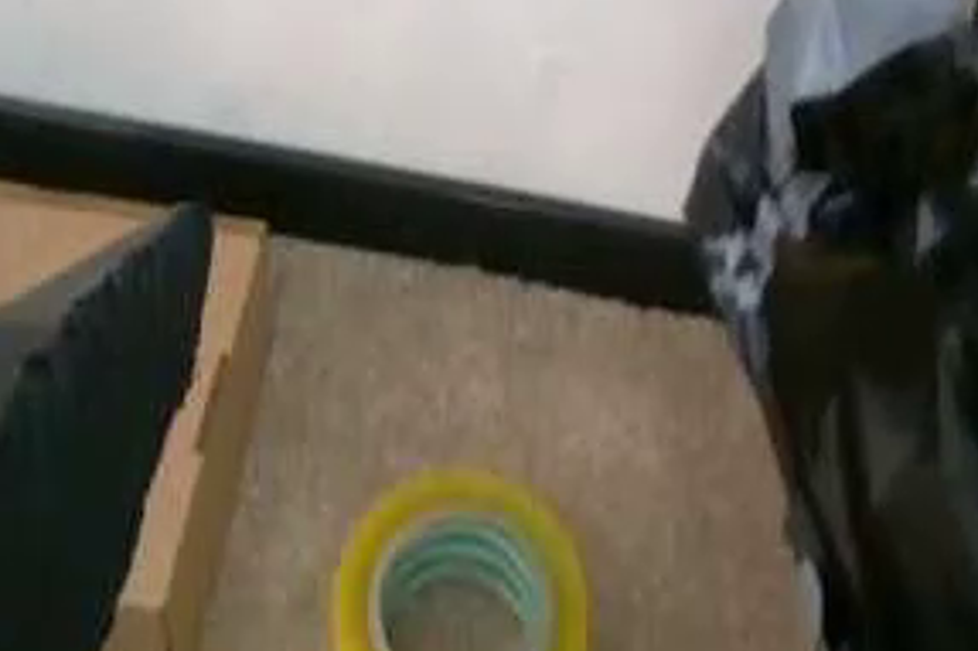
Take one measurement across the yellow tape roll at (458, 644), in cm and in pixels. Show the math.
True size ≈ 11.8 cm
Edge pixels: (335, 644), (587, 644)
Size in the image = 587 - 335 = 252 px
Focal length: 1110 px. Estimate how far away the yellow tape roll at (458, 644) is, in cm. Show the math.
Depth = focal length × true size / size in the image = 1110 × 11.8 / 252 = 52.0 cm
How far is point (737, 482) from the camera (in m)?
0.642
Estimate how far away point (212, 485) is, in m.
0.558
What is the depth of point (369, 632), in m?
0.516
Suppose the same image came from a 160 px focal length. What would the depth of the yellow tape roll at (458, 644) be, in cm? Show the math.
Depth = focal length × true size / size in the image = 160 × 11.8 / 252 = 7.5 cm
